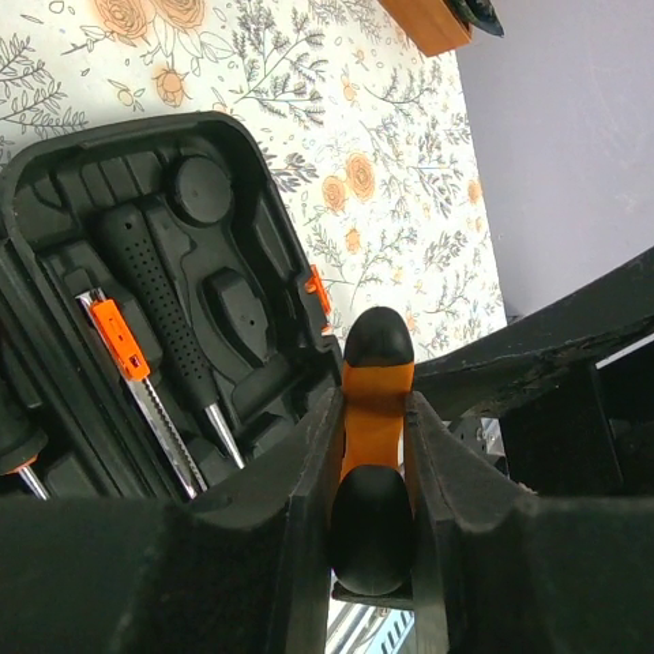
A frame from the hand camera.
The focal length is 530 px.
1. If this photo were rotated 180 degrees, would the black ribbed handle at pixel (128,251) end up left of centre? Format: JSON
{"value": "no"}
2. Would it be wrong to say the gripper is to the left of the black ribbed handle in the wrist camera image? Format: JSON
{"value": "yes"}
